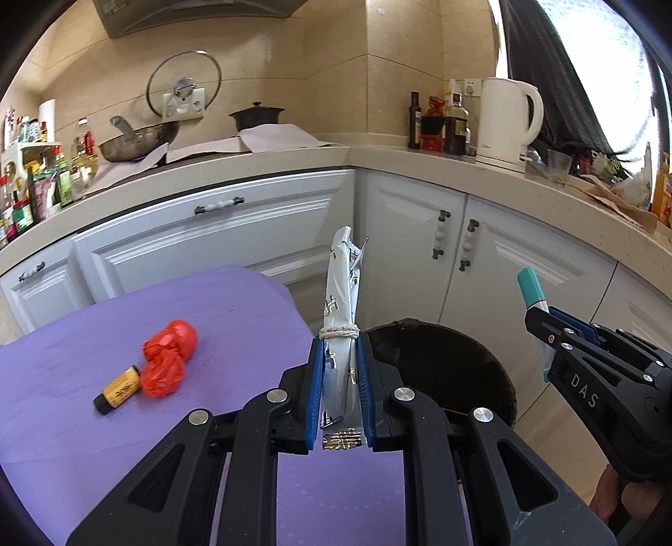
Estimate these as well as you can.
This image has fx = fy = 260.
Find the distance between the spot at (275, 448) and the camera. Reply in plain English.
In this image, the depth of the spot at (275, 448) is roughly 62 mm.
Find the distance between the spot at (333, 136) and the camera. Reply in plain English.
In this image, the depth of the spot at (333, 136) is roughly 921 mm.
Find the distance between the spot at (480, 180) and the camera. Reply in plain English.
In this image, the depth of the spot at (480, 180) is roughly 402 mm.
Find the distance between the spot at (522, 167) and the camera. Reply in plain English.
In this image, the depth of the spot at (522, 167) is roughly 499 mm.
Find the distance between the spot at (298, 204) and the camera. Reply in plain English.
In this image, the depth of the spot at (298, 204) is roughly 648 mm.
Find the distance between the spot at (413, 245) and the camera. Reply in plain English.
In this image, the depth of the spot at (413, 245) is roughly 639 mm.
